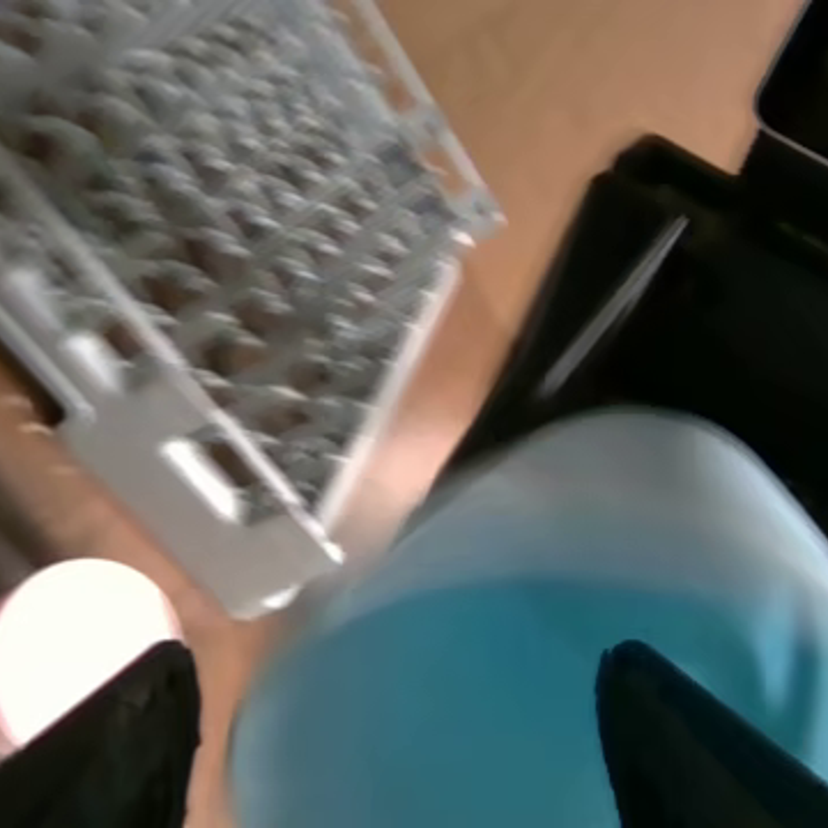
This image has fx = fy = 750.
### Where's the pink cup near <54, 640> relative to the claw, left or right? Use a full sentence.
With respect to the fingers, the pink cup near <54, 640> is located on the left.

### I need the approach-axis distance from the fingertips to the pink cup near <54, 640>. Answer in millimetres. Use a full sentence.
The forward distance from the fingertips along the approach axis to the pink cup near <54, 640> is 143 mm.

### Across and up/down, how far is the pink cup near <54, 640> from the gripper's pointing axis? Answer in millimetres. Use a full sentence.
Aligning the claw with the pink cup near <54, 640> in the end effector's frame takes 131 mm to the left and 127 mm down.

